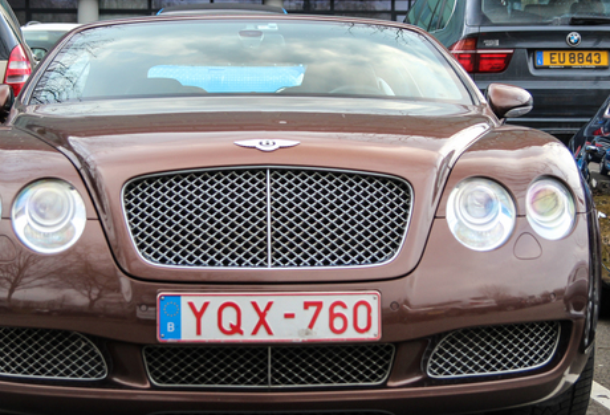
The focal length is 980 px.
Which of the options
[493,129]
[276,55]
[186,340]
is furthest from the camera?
[276,55]

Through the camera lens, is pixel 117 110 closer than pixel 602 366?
Yes

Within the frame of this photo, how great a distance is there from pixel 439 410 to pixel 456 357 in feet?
0.48

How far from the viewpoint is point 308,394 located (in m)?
2.52

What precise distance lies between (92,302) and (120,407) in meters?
0.29

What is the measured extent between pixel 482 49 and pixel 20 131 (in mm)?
4680

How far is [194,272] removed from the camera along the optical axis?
249 cm

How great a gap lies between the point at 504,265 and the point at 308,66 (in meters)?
1.55

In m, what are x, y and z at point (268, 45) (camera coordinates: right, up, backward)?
(-0.15, 0.66, -4.02)

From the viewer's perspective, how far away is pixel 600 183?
15.5ft

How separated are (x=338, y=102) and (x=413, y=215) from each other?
0.93m

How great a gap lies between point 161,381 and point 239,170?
0.59 m

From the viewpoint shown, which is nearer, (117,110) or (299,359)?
(299,359)

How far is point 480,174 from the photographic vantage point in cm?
273

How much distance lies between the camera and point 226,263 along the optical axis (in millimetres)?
2528

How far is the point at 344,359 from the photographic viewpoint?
255 cm

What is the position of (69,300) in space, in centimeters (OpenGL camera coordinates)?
(-59, -23, -247)

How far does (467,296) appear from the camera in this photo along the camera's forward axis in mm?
2543

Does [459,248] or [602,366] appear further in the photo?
[602,366]

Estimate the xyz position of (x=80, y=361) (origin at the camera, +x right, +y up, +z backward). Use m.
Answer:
(-0.58, -0.40, -2.54)

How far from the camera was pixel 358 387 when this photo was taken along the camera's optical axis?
2554mm

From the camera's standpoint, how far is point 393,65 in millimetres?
3990

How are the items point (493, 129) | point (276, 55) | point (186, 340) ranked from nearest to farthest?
1. point (186, 340)
2. point (493, 129)
3. point (276, 55)
